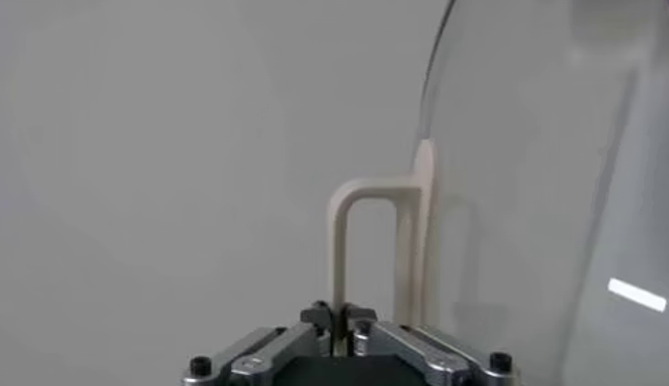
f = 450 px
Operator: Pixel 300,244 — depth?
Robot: 23.1 inches
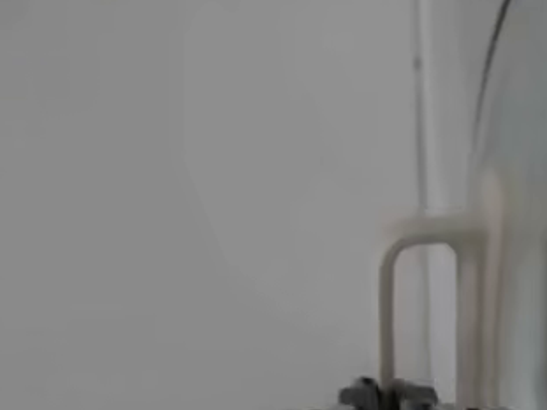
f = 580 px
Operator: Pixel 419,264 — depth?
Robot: 22.6 inches
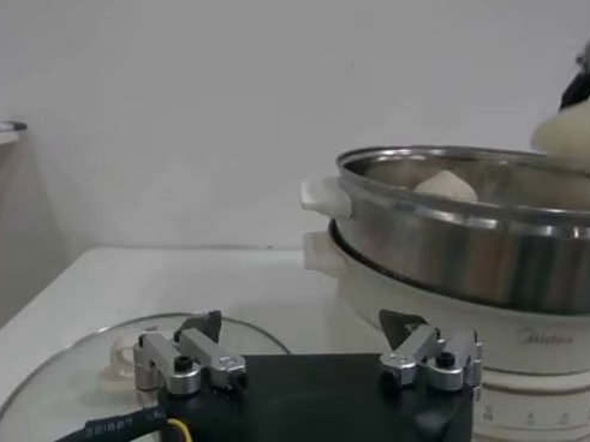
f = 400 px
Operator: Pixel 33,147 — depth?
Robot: 25.9 inches
